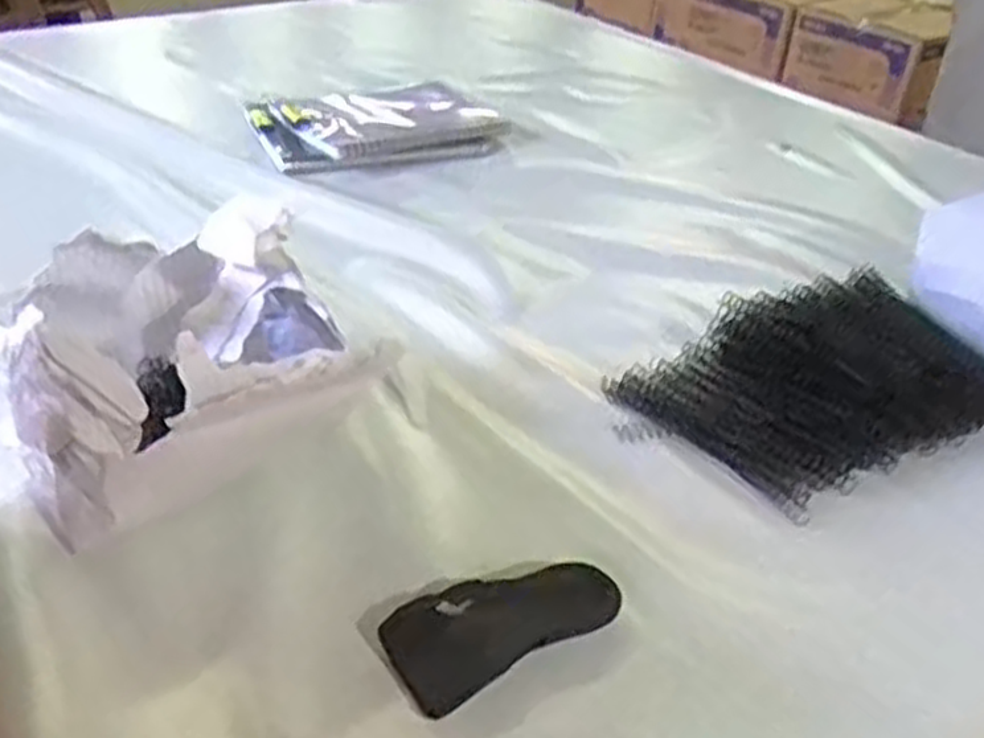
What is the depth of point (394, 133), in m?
0.994
